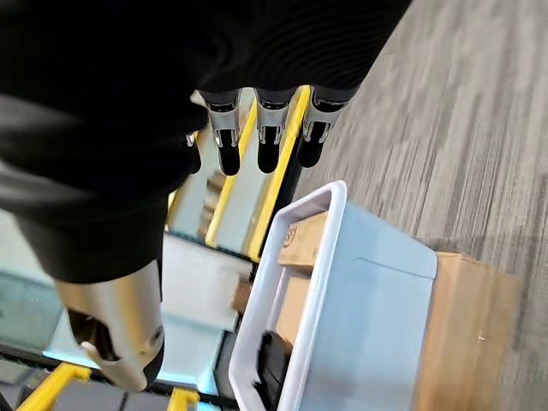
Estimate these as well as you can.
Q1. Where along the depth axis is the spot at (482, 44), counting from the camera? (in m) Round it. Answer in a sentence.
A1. Seen from the camera, the spot at (482, 44) lies at a depth of 0.80 m.

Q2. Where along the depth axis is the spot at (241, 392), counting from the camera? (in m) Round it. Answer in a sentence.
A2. Seen from the camera, the spot at (241, 392) lies at a depth of 0.62 m.

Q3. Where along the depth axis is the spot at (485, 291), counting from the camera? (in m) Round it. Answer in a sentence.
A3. Seen from the camera, the spot at (485, 291) lies at a depth of 0.46 m.

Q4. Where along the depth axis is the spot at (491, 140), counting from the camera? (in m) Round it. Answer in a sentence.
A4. Seen from the camera, the spot at (491, 140) lies at a depth of 0.67 m.

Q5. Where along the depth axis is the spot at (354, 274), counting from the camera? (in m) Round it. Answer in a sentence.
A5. Seen from the camera, the spot at (354, 274) lies at a depth of 0.43 m.

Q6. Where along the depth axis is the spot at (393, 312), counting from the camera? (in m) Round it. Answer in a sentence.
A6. Seen from the camera, the spot at (393, 312) lies at a depth of 0.45 m.

